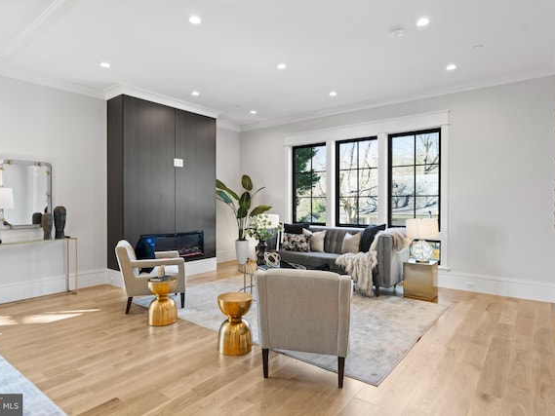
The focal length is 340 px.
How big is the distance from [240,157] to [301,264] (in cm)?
336

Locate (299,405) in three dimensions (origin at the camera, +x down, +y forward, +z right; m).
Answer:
(1.26, 2.17, 0.14)

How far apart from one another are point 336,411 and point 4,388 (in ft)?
7.50

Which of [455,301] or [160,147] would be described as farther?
[160,147]

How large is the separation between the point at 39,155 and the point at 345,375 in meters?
4.80

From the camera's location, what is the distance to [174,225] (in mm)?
5792

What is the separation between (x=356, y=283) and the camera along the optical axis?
15.4ft

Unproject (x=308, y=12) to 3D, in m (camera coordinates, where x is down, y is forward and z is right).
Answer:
(-1.79, 3.12, 0.28)

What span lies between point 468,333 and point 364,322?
38.9 inches

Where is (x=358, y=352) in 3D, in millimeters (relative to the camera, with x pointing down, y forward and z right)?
(1238, 2953, 692)

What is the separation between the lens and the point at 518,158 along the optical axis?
185 inches

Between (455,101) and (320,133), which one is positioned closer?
(455,101)

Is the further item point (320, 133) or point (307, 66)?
point (320, 133)

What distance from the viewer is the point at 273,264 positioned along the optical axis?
14.5ft

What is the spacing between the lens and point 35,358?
279 cm

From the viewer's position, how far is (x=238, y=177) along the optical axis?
7.73 meters

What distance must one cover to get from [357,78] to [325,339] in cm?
374

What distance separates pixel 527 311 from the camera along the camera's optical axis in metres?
4.12

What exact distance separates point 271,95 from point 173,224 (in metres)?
2.71

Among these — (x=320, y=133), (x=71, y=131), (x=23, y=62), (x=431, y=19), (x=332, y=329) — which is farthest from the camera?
(x=320, y=133)

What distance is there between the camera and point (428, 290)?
178 inches

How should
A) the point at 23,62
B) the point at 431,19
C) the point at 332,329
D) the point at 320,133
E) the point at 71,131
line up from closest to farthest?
1. the point at 332,329
2. the point at 431,19
3. the point at 23,62
4. the point at 71,131
5. the point at 320,133

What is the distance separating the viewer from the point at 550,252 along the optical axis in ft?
14.8
